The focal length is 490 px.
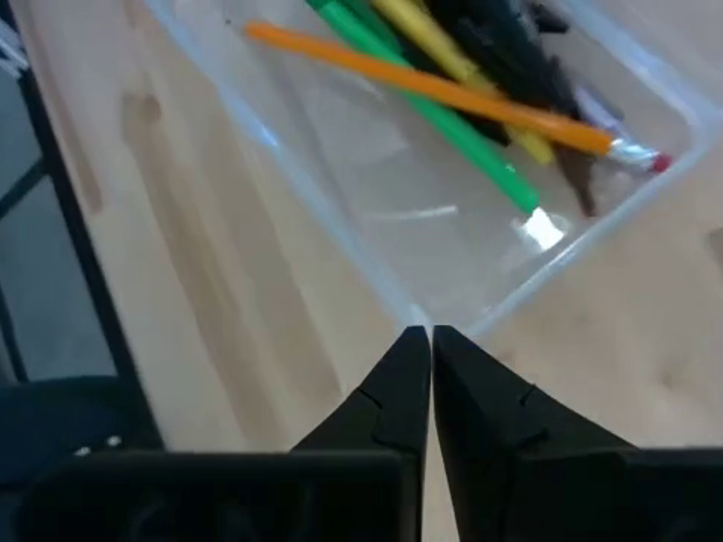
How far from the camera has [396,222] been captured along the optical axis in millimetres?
235

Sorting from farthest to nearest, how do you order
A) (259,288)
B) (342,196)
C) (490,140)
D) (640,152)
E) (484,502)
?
(259,288)
(342,196)
(490,140)
(640,152)
(484,502)

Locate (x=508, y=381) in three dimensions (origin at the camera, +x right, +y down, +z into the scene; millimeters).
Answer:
(23, 17, 75)

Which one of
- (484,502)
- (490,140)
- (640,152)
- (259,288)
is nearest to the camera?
(484,502)

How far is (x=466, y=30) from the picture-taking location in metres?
0.194

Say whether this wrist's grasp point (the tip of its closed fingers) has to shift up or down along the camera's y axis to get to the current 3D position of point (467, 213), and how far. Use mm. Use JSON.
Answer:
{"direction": "up", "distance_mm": 45}

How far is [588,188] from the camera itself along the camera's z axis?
19.4 centimetres

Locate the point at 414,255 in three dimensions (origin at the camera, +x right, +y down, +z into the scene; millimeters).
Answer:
(26, -7, 231)

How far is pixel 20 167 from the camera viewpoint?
166.3 centimetres

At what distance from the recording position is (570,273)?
0.653 ft

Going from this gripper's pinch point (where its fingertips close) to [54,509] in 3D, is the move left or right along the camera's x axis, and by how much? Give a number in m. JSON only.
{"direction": "left", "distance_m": 0.040}

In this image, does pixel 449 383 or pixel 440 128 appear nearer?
pixel 449 383

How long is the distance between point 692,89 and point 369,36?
13.3 centimetres

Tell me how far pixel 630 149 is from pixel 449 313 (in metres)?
0.102

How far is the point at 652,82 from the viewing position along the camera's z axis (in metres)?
0.181

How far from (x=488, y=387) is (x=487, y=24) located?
6.56 inches

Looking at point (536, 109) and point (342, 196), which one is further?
point (342, 196)

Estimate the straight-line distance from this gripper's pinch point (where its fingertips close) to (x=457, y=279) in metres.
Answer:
0.118

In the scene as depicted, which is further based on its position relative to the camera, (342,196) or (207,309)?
(207,309)

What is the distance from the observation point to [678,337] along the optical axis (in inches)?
7.13

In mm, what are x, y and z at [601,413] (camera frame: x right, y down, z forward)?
(100, 59, 196)

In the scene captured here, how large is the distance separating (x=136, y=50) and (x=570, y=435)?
342mm

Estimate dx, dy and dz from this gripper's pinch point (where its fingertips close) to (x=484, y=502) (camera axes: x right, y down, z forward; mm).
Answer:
(-1, 13, -42)

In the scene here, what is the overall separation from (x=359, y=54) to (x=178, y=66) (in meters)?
0.131

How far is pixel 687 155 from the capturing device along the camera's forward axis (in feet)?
0.579

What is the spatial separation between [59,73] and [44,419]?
0.237 metres

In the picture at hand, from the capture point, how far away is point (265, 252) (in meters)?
0.273
